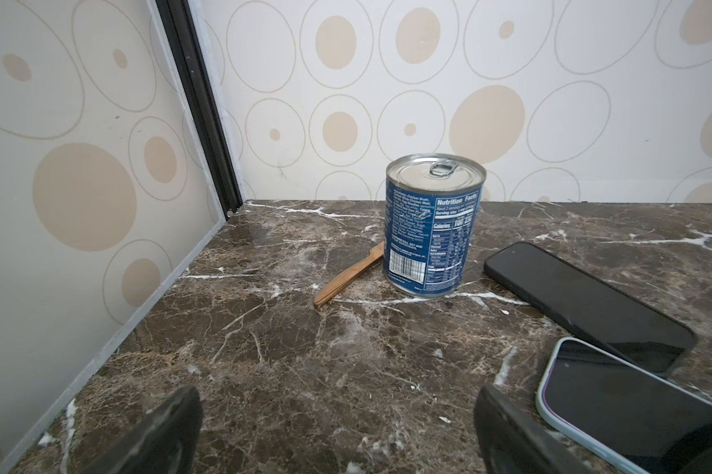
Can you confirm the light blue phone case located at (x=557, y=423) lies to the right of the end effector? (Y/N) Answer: Y
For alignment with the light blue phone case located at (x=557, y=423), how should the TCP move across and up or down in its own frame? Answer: 14.5 centimetres right, 9.0 centimetres down
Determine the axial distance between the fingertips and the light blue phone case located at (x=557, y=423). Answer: ~4.8 centimetres
